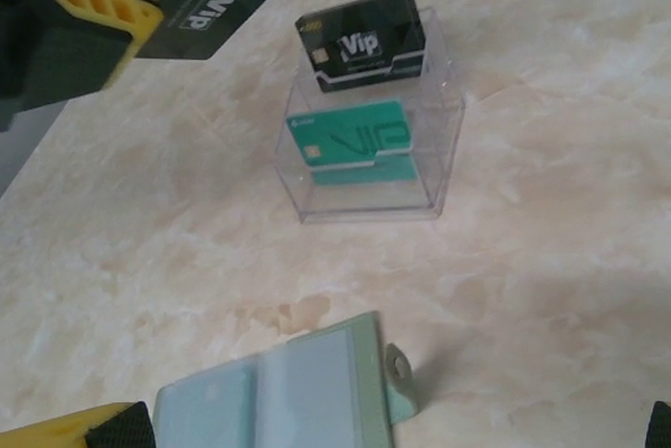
> From this view, does the black credit card located at (369, 39) appear wider than 10 centimetres? Reply YES or NO.
NO
> i want the teal credit card located at (362, 143) where the black credit card located at (369, 39) is. how far left/right, up/down and forward/back in camera terms?
right by 0.4 centimetres, up by 7.0 centimetres, forward by 1.1 centimetres
